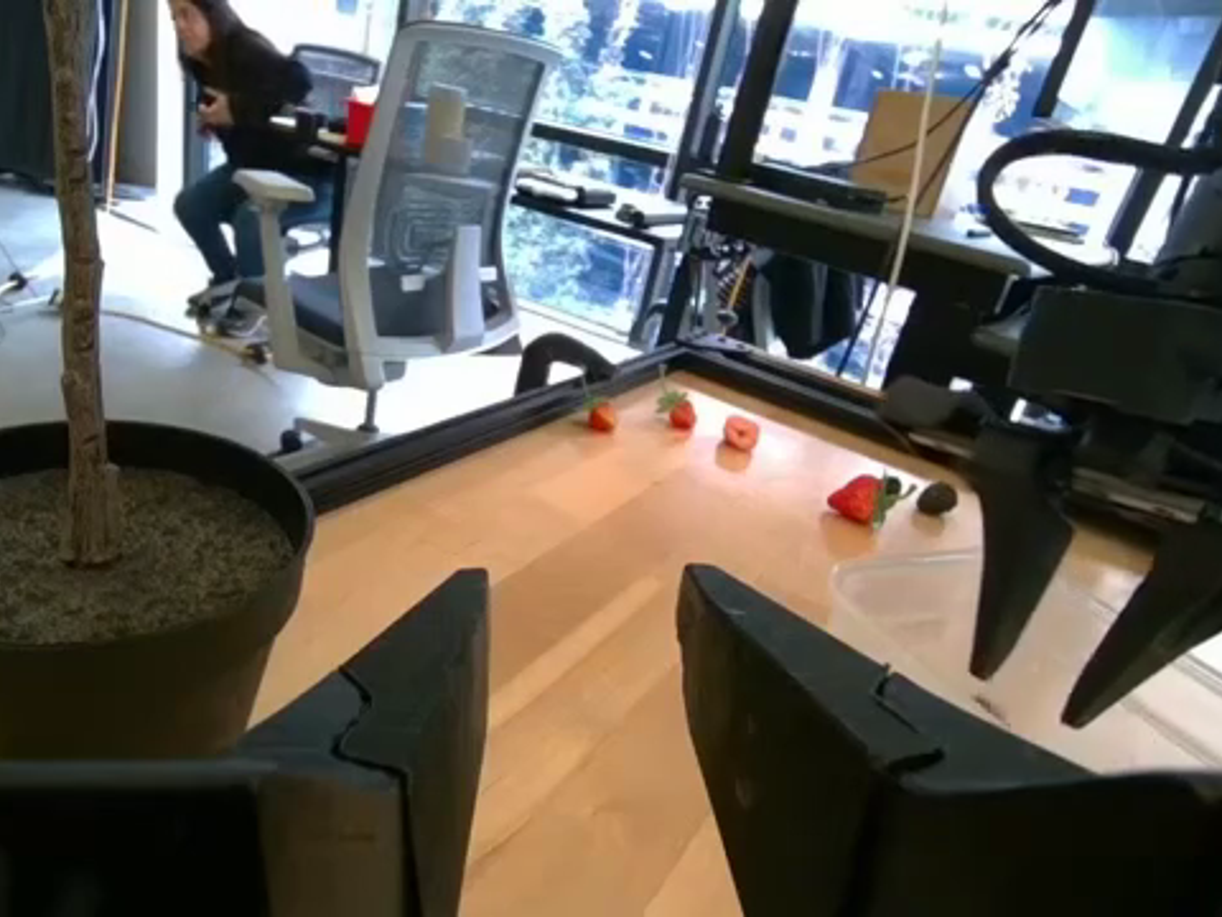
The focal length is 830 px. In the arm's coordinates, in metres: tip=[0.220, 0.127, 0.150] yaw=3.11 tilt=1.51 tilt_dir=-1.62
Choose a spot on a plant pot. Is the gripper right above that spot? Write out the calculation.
Plant pot: at (141, 696)
Spot straight below the gripper: below the picture
Gap right in the picture ≈ -0.086 m
Gap up in the picture ≈ 0.074 m
Picture right, in the arm's axes = (cos(yaw), sin(yaw)) = (cos(3.11), sin(3.11)) = (-1.000, 0.032)
Picture up, in the arm's axes = (-sin(yaw), cos(yaw)) = (-0.032, -1.000)
Move = gap right * picture right + gap up * picture up = -0.086 * (-1.000, 0.032) + 0.074 * (-0.032, -1.000) = (0.084, -0.077) m
Goal = tip + move = (0.220, 0.127) + (0.084, -0.077) = (0.304, 0.050) m
Distance to move = sqrt(0.084^2 + (-0.077)^2) = 0.114 m
Lined up (within 0.02 m)? 0.114 >= 0.02, so no
